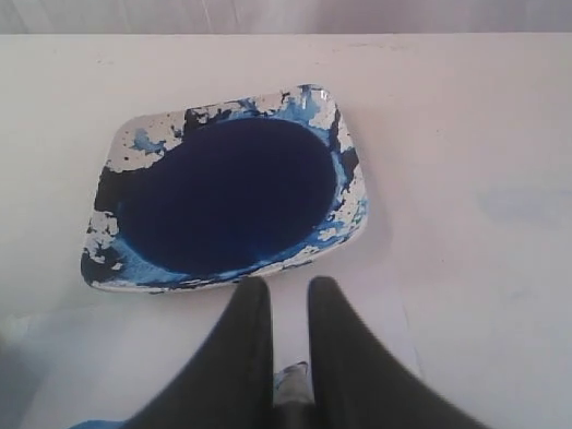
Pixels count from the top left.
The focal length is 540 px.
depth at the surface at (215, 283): 408mm
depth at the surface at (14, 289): 463mm
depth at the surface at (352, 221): 429mm
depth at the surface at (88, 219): 512mm
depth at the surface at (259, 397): 92mm
